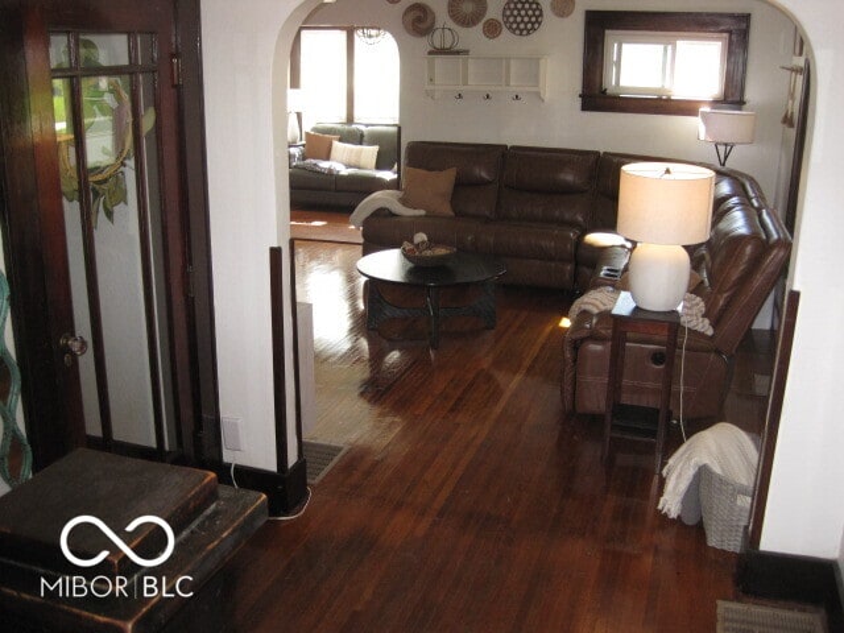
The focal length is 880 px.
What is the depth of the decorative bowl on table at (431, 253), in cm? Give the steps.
Opposite edges: (400, 250), (456, 253)
Actual span ≈ 36.0 cm
Apparent span = √((456 − 400)² + (253 − 250)²) = 56 px
Distance from the camera = focal length × actual span / apparent span = 880 × 36.0 / 56 = 565.7 cm
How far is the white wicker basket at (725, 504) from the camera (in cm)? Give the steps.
Opposite edges: (703, 467), (739, 552)
Actual span ≈ 34.9 cm
Apparent span = √((739 − 703)² + (552 − 467)²) = 92 px
Distance from the camera = focal length × actual span / apparent span = 880 × 34.9 / 92 = 333.8 cm
